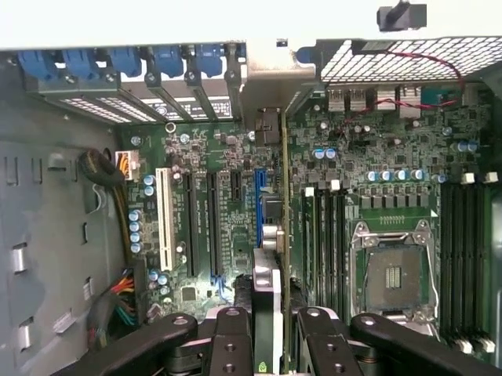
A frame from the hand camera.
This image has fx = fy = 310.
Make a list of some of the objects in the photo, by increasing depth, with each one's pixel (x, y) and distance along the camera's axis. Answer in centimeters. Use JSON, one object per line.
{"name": "blue plastic latch", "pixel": [39, 64], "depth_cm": 14.1}
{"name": "blue plastic latch", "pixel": [81, 63], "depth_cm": 14.1}
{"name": "blue plastic latch", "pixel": [126, 60], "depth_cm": 14.2}
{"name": "blue plastic latch", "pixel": [168, 59], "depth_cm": 14.2}
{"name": "blue plastic latch", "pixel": [207, 56], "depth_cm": 14.4}
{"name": "black cable bundle", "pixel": [94, 164], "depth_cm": 20.2}
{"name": "red wire", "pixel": [460, 81], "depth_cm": 23.2}
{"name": "white PCI slot", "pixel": [164, 193], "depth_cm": 25.2}
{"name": "blue expansion slot", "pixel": [260, 174], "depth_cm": 26.0}
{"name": "black memory slot", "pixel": [329, 200], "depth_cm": 26.4}
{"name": "black memory slot", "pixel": [481, 190], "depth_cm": 26.5}
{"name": "black memory slot", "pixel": [340, 199], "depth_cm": 26.5}
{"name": "black memory slot", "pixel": [191, 239], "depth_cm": 26.6}
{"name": "black memory slot", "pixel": [214, 233], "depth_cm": 26.7}
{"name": "black memory slot", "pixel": [447, 205], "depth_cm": 26.7}
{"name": "black memory slot", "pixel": [318, 256], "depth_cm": 26.9}
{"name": "black memory slot", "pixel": [469, 218], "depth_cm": 27.0}
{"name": "green computer motherboard", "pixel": [387, 216], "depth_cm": 27.0}
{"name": "black memory slot", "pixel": [457, 303], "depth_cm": 27.6}

